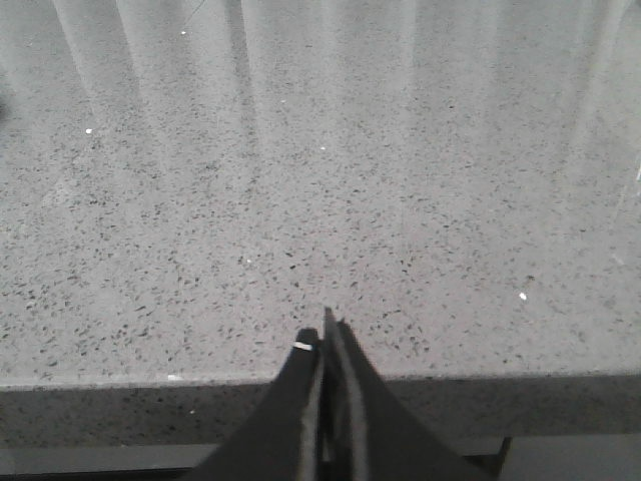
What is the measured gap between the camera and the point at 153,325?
187mm

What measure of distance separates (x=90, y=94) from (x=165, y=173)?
0.511 ft

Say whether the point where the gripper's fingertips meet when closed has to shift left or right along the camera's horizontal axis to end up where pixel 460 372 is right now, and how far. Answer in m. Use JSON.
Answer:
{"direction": "right", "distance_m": 0.045}

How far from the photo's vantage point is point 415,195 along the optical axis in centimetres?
25.1

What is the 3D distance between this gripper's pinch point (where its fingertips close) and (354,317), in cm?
7.0

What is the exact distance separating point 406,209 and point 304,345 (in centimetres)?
15.1

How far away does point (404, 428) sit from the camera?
72 millimetres

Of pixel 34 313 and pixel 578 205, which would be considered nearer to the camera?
pixel 34 313

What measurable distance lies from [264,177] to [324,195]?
38mm

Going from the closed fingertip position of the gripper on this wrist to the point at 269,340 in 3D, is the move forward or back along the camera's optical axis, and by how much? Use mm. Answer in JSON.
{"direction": "forward", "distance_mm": 62}

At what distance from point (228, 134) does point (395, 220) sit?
0.138m

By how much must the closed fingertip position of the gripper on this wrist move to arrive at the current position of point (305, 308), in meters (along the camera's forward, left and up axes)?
(0.074, 0.007, 0.001)

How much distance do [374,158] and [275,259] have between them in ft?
0.333

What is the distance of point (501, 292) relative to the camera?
194 millimetres

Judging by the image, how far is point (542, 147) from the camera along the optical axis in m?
0.287

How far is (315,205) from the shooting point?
248mm

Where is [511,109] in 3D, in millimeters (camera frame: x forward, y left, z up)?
(331, -129, 79)

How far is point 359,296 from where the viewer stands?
195 mm

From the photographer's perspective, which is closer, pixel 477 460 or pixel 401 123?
pixel 477 460

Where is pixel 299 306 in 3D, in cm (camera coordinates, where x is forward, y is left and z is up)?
(19.2, 0.7, -3.0)

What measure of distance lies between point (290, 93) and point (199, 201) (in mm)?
150

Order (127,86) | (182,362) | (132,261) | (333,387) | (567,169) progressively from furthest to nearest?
(127,86), (567,169), (132,261), (182,362), (333,387)

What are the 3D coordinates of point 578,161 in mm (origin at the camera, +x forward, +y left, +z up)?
(273, -143, 37)

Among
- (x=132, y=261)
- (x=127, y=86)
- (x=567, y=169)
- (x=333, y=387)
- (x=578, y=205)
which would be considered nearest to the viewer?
(x=333, y=387)

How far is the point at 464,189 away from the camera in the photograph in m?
0.254

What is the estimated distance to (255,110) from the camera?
1.141 ft

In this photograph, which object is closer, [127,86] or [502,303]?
[502,303]
